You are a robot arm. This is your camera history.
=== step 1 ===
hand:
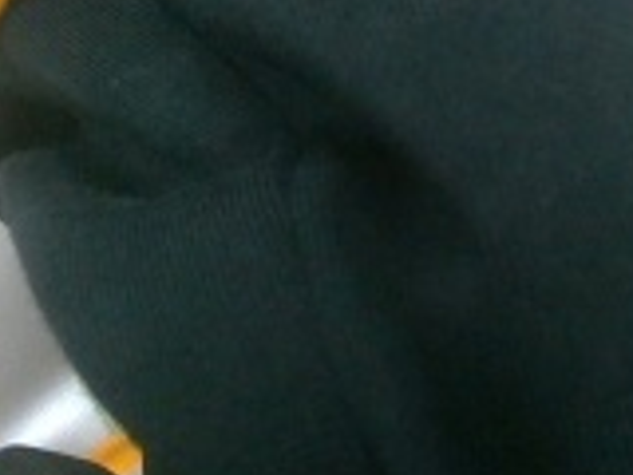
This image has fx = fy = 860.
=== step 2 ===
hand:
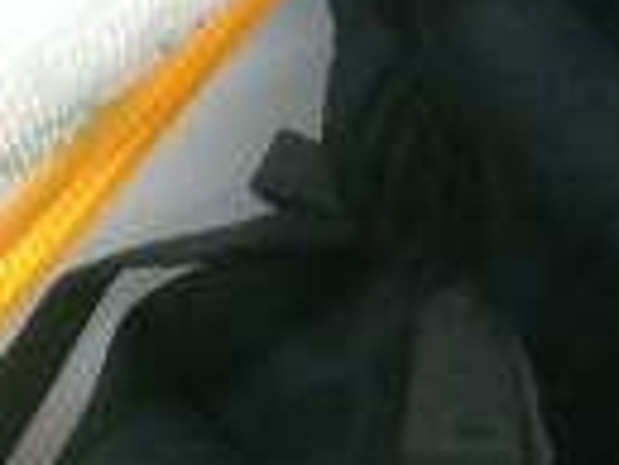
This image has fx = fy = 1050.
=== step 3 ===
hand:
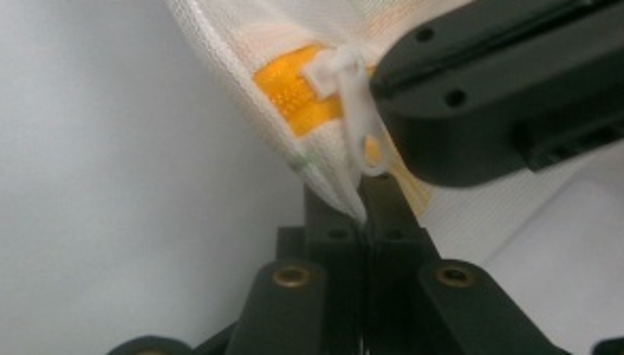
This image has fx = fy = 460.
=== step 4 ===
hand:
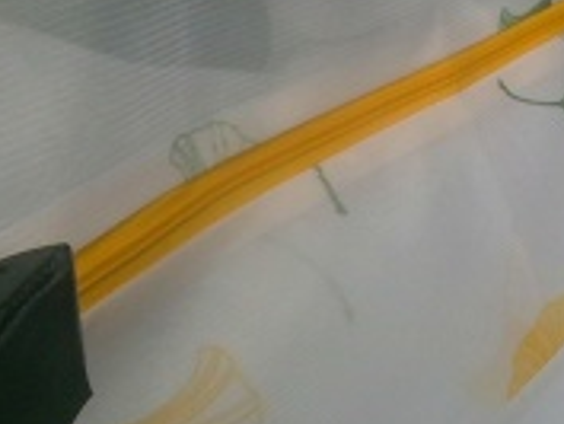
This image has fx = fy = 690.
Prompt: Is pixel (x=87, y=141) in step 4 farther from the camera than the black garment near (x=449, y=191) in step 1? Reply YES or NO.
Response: YES.

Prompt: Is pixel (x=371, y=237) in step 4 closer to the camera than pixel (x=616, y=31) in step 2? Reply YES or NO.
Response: NO.

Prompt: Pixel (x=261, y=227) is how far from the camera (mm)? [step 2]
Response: 132

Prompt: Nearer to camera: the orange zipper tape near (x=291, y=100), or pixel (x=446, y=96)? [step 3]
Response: pixel (x=446, y=96)

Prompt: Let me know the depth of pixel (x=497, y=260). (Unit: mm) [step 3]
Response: 168

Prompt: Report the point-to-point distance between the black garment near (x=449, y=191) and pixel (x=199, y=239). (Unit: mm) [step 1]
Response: 18

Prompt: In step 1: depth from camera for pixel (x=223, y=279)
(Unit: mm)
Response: 63

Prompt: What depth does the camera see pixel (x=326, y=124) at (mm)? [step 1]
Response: 61

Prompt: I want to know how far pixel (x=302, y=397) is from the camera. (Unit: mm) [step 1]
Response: 62

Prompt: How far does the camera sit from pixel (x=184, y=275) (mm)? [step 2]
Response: 131

